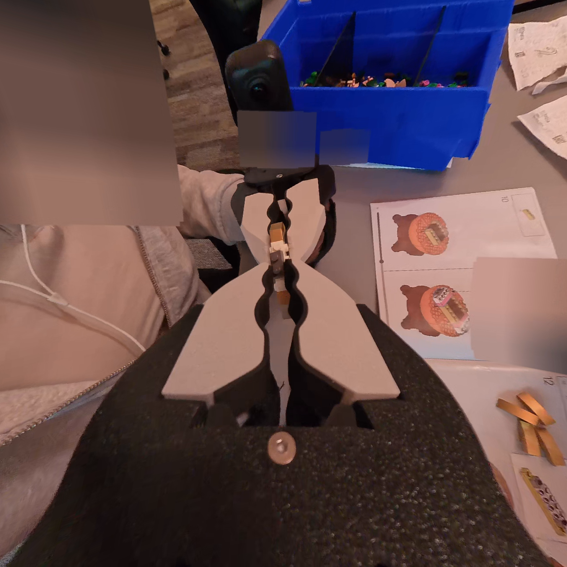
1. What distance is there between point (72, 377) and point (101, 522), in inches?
8.1 in
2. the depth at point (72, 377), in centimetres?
19.0 cm
